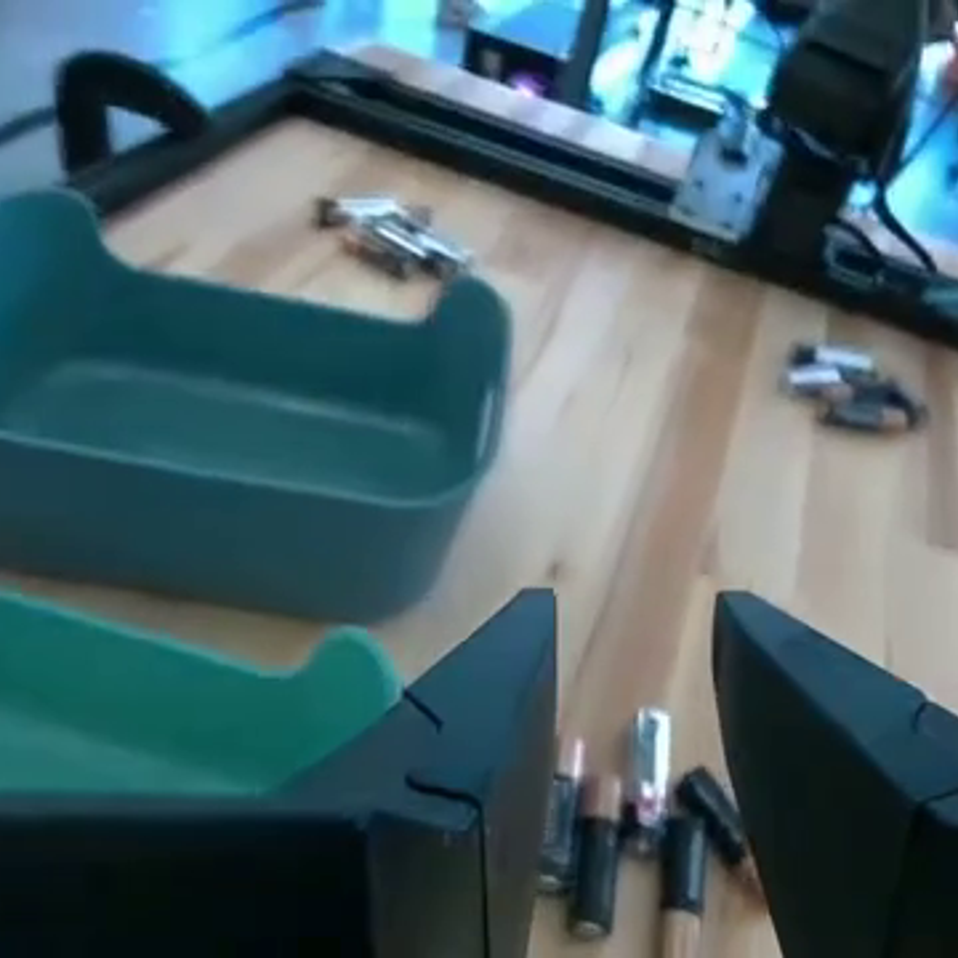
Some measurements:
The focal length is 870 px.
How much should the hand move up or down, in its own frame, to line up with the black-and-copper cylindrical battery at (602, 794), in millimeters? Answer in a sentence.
The up/down move of the end effector in its own frame that lines it up with the black-and-copper cylindrical battery at (602, 794) is 135 millimeters down.

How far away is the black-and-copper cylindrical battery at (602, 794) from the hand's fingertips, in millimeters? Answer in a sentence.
The gap from the gripper tips to the black-and-copper cylindrical battery at (602, 794) is around 189 millimeters.

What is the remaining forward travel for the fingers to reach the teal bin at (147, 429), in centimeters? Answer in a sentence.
Looking down the gripper's axis, the fingertips are behind the teal bin at (147, 429) by 25.0 centimeters.

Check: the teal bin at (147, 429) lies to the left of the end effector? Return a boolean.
True

